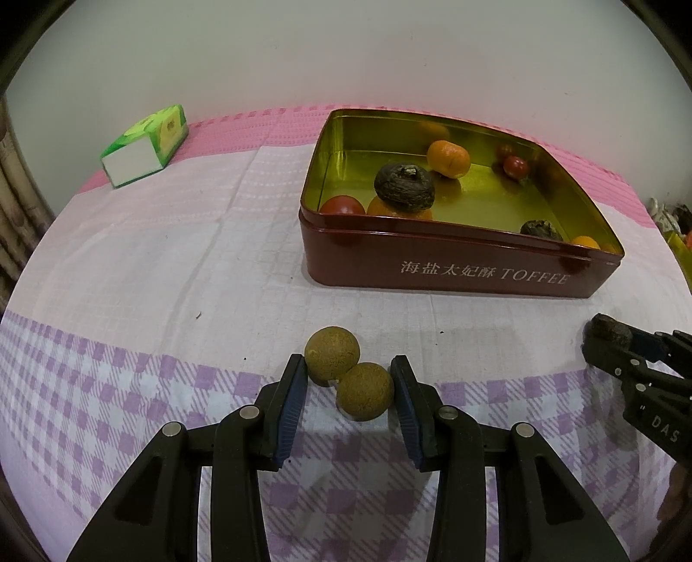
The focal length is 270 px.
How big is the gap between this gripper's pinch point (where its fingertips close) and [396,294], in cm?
5.0

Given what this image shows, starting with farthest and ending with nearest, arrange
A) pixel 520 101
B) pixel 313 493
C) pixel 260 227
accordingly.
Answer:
pixel 520 101 > pixel 260 227 > pixel 313 493

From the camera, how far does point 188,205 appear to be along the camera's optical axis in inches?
8.06

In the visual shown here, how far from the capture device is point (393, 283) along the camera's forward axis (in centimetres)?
15.0

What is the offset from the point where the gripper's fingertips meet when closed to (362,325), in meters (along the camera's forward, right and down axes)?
(0.011, 0.008, -0.018)

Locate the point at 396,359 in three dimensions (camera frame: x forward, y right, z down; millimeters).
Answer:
(115, 22, 29)

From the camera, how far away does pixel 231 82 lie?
0.991 feet

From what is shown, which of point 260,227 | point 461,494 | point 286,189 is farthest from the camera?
point 286,189

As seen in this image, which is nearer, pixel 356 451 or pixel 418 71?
pixel 356 451

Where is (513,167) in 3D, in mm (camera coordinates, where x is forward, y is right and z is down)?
(225, 180, -137)

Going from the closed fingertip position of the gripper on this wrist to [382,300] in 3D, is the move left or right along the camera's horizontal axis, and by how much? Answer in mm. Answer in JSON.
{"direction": "right", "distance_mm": 20}

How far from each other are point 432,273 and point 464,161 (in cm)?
13.8

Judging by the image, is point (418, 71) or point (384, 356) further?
point (418, 71)

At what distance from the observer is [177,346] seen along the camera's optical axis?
0.426ft

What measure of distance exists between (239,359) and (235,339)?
1.2 cm

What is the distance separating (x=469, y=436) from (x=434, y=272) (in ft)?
0.305

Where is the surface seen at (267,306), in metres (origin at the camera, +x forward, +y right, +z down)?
(0.147, -0.045, 0.007)

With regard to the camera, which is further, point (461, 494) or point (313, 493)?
point (313, 493)

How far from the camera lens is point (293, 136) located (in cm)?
28.2

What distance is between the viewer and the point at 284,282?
156 millimetres

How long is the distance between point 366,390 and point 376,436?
2.7 cm

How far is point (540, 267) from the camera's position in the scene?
12.8 centimetres

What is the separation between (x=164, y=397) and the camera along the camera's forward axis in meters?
0.113

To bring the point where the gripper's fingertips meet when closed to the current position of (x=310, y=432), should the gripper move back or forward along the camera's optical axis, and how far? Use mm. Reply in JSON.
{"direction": "back", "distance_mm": 21}

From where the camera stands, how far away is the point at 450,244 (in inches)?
4.80

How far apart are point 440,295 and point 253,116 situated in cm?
39.2

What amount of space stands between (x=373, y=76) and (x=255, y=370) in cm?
41.9
